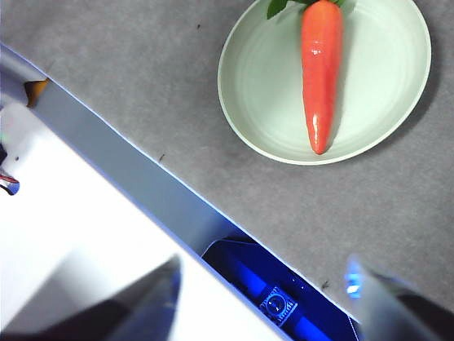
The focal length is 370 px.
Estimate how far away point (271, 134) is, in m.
0.361
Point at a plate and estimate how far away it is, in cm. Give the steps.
Position in the image: (386, 44)
Endpoints: (218, 82), (425, 82)
Size in pixels = 425 - 218 = 207 px
Real size ≈ 19.3 cm
Distance = focal length * real size / size in pixels = 370 * 19.3 / 207 = 34.5 cm
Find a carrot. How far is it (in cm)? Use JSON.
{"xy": [321, 30], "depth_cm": 33.1}
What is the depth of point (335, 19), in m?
0.335
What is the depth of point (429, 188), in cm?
31.6
